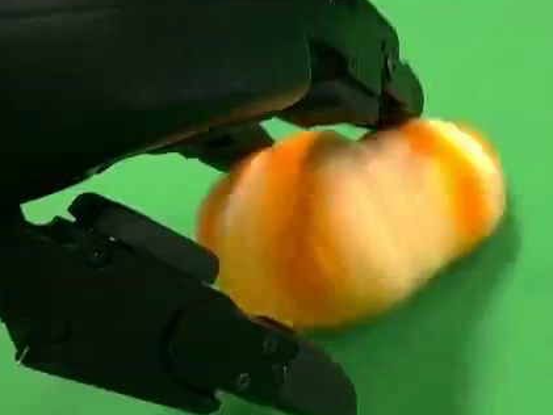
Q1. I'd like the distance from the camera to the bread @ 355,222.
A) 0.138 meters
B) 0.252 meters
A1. A

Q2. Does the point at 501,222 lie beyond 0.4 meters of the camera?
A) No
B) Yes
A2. A

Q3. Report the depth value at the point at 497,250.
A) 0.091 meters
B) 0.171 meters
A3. B

